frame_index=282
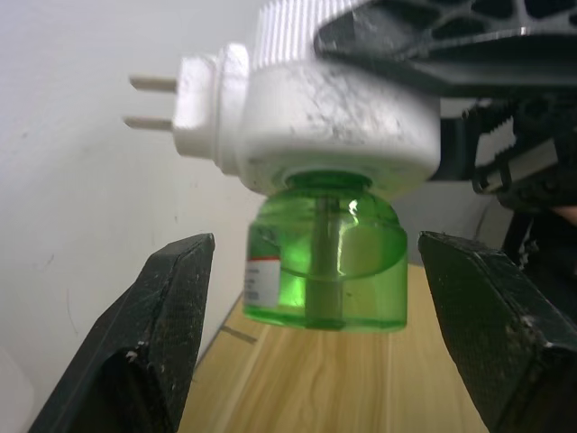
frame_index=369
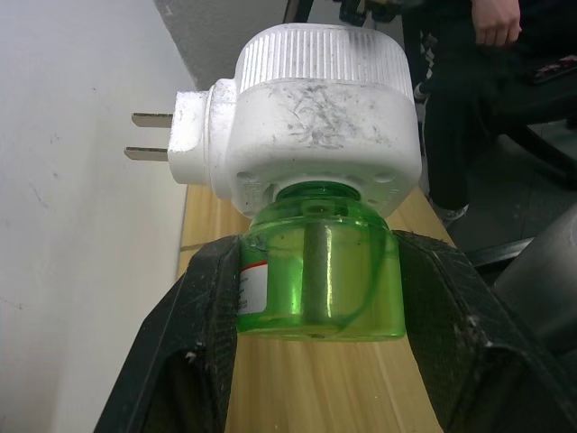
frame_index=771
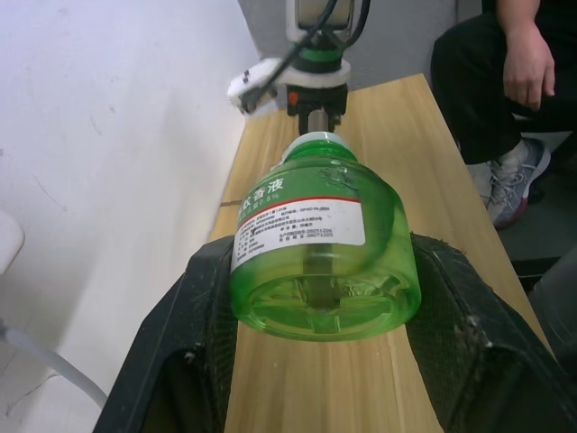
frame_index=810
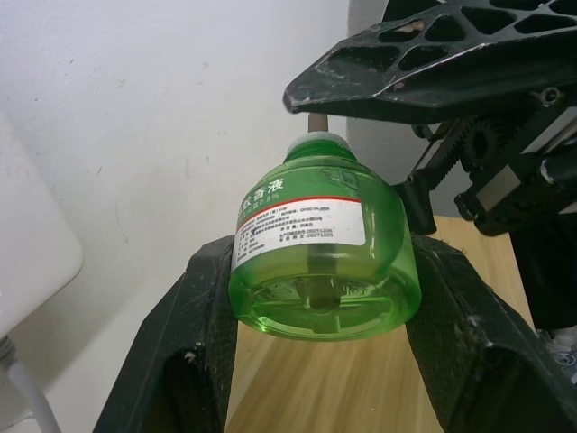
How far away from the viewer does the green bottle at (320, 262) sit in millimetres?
64mm.
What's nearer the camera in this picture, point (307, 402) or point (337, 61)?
Point (337, 61).
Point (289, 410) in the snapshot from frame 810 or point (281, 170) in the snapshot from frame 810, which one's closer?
Point (281, 170) in the snapshot from frame 810.
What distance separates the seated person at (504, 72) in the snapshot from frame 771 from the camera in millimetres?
796mm.
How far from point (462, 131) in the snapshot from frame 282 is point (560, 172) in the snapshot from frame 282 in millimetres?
34mm.
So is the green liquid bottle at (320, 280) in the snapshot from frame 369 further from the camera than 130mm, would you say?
No.
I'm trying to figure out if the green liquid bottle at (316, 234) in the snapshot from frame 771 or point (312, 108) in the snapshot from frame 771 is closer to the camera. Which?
The green liquid bottle at (316, 234) in the snapshot from frame 771.
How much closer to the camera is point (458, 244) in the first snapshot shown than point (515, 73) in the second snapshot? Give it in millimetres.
792mm.
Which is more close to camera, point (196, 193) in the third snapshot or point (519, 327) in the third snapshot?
Point (519, 327) in the third snapshot.
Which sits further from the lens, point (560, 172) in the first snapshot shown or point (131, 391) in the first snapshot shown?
Point (560, 172) in the first snapshot shown.
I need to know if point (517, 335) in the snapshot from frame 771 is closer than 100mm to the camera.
Yes.
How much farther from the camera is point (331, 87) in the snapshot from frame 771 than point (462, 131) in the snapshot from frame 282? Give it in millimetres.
146mm.
